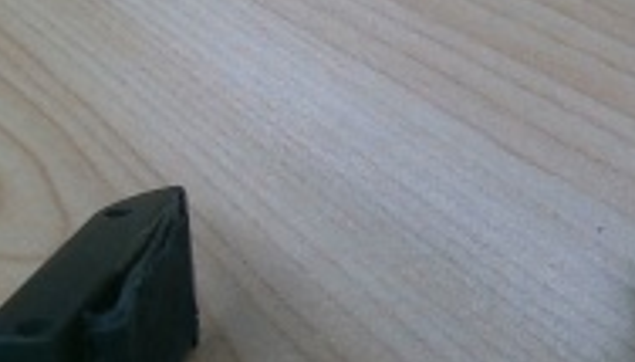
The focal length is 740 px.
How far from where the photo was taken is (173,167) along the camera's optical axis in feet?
0.393

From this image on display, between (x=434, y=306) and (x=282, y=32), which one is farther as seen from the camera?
(x=282, y=32)

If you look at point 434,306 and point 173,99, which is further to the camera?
point 173,99

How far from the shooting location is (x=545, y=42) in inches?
4.96

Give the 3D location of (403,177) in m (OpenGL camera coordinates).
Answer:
(0.014, 0.001, -0.115)

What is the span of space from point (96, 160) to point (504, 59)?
0.070m

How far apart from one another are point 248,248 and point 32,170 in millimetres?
38

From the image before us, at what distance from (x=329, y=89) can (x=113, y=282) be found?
0.208 ft

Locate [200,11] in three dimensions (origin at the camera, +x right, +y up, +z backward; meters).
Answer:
(-0.021, 0.031, -0.136)

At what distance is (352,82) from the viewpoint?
0.411 feet

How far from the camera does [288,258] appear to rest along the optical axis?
0.110m

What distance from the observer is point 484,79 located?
123 mm

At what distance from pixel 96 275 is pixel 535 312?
0.202ft

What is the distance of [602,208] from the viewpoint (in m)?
0.110

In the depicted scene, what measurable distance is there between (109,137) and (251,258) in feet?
0.109

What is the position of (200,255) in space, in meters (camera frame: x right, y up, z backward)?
(-0.017, -0.011, -0.112)

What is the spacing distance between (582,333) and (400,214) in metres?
0.032

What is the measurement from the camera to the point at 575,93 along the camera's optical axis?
0.395ft

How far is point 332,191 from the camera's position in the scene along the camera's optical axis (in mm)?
115

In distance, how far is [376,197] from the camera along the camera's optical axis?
114 mm
